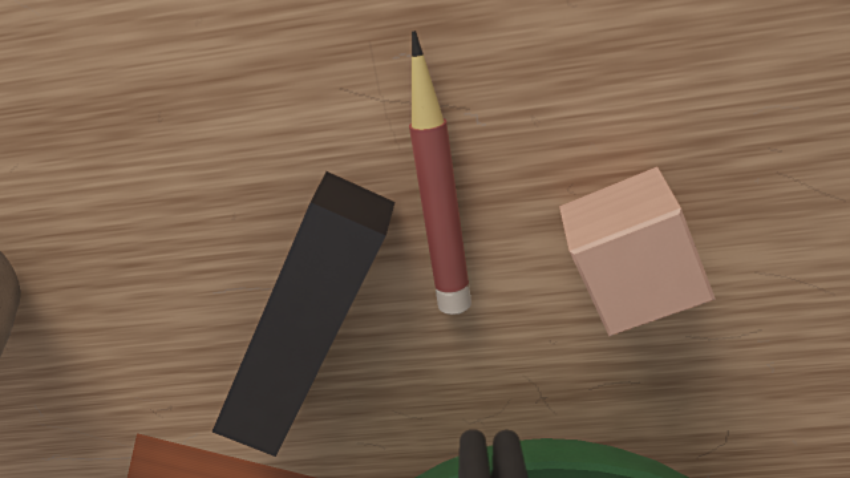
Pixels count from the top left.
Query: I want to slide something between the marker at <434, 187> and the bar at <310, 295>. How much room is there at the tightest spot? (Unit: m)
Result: 0.009 m
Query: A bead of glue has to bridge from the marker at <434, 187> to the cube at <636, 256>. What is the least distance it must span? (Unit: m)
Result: 0.031 m
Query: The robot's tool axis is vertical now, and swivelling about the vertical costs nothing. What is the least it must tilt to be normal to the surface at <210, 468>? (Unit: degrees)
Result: 19°
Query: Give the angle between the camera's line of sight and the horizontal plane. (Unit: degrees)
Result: 62°
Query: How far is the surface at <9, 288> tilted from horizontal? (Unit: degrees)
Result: 70°
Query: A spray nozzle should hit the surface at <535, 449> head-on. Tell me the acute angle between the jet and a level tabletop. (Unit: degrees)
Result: 28°
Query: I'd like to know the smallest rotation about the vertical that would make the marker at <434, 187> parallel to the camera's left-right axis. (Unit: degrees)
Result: 82°
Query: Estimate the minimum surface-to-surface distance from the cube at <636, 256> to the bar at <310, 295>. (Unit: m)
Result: 0.052 m
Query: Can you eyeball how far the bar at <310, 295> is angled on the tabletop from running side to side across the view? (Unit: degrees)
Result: 65°
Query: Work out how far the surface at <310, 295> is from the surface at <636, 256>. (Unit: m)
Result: 0.097 m
